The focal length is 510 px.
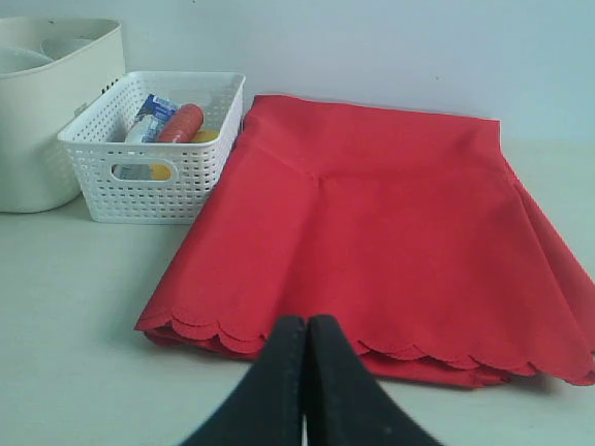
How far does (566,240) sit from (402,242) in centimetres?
15.8

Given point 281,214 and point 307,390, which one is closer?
point 307,390

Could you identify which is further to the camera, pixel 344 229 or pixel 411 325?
pixel 344 229

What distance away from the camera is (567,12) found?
0.569m

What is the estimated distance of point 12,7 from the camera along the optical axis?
25.60 inches

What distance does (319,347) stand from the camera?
9.9 cm

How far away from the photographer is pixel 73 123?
489 mm

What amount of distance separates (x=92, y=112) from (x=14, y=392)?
0.970 feet

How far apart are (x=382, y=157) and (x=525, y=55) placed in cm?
21.2

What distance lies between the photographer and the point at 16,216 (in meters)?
0.513

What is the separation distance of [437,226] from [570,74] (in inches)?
11.83

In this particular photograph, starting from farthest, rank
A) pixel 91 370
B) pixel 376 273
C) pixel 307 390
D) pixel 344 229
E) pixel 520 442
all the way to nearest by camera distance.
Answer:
1. pixel 344 229
2. pixel 376 273
3. pixel 91 370
4. pixel 520 442
5. pixel 307 390

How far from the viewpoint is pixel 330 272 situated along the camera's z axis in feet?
1.340

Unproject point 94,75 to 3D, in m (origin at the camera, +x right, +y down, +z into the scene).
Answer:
(-0.216, -0.157, 0.544)

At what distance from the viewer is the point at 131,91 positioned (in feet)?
2.034

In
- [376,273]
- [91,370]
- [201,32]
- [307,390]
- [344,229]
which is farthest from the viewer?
[201,32]

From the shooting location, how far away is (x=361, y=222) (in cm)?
47.9

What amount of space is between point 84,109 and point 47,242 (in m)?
0.145

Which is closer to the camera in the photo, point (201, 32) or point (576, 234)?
point (576, 234)

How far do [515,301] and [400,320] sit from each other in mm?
89

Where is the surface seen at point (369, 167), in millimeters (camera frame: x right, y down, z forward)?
(80, -62, 566)

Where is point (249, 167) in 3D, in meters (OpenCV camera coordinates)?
(-0.048, -0.055, 0.509)

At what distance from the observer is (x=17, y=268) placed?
439 millimetres
